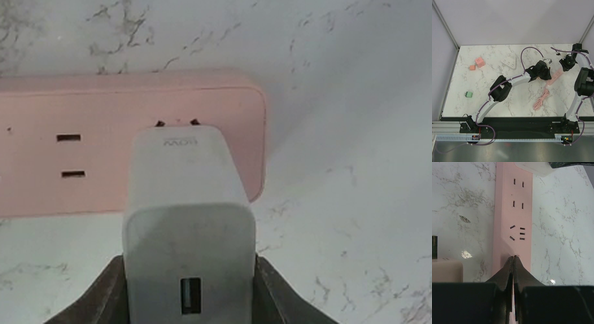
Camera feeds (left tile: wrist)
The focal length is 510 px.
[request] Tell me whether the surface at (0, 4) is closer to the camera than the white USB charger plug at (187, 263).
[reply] No.
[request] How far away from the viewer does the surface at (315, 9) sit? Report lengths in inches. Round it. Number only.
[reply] 7
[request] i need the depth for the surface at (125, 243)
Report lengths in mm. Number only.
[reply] 118
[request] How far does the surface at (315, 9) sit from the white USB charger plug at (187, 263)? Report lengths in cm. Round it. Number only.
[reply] 11
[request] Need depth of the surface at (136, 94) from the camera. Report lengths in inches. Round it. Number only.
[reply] 6
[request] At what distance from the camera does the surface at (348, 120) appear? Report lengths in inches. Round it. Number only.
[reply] 8
